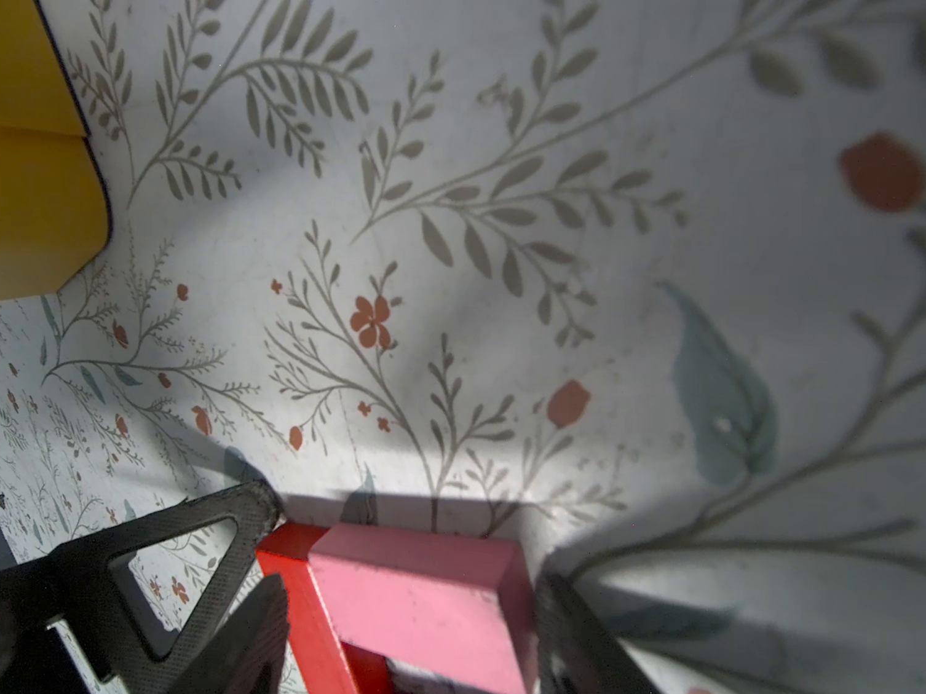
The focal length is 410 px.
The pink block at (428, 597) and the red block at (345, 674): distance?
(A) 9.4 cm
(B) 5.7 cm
(B)
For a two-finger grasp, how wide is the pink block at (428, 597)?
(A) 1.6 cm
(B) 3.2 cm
(B)
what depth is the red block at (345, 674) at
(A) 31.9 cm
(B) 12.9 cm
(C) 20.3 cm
(B)
